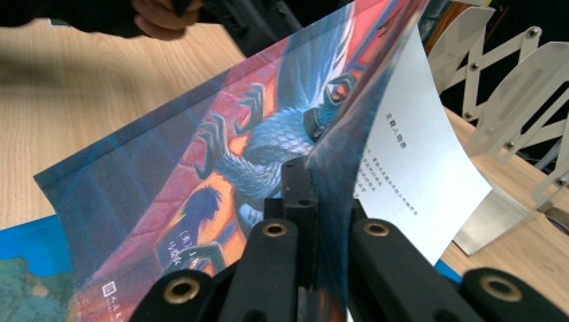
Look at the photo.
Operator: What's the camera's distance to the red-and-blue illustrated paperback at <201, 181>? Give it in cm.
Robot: 16.7 centimetres
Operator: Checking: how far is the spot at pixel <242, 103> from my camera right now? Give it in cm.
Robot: 16.5 centimetres
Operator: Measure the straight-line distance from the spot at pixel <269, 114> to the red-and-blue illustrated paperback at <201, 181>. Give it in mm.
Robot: 54 millimetres
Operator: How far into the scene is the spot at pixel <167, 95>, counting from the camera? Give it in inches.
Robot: 12.7 inches
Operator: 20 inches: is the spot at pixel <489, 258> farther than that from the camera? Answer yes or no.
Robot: No
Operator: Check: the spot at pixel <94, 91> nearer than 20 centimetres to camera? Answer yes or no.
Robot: No
